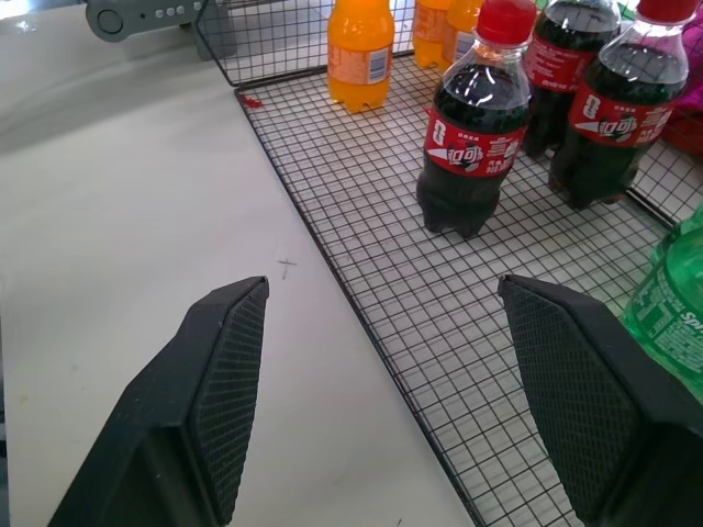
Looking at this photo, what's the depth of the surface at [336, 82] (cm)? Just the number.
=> 42.0
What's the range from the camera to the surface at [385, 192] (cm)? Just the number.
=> 36.5
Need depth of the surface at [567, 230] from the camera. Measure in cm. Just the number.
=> 34.1
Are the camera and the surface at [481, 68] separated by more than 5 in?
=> yes
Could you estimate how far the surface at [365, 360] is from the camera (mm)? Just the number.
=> 267
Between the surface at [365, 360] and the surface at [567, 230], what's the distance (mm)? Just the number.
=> 198
